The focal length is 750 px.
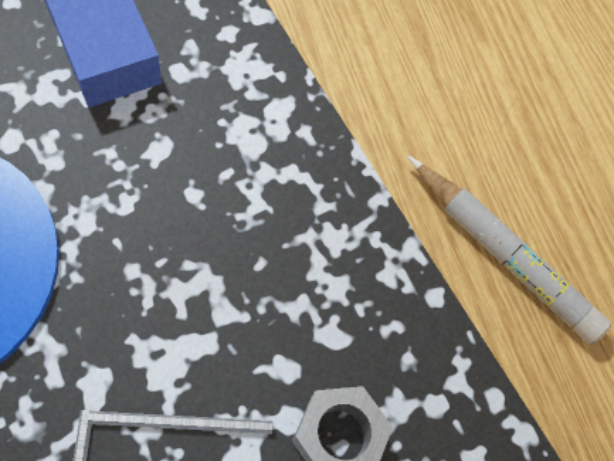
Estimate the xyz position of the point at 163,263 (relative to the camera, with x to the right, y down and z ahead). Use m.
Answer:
(-0.049, 0.011, 0.255)

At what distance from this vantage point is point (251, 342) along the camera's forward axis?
0.25m

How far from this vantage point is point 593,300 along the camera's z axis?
10.64 inches

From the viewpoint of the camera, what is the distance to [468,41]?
306mm

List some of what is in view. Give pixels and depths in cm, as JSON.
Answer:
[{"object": "block", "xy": [88, 3], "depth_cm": 26.9}, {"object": "hex key", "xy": [152, 421], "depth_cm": 23.3}, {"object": "pen", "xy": [516, 257], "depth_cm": 26.2}, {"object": "nut", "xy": [367, 421], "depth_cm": 23.2}]

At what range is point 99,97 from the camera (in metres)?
0.27

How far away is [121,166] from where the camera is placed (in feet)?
0.88

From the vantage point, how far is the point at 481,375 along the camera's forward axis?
0.25 meters

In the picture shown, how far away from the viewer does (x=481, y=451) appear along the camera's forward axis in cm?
24.4

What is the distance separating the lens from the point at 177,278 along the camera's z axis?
254 mm
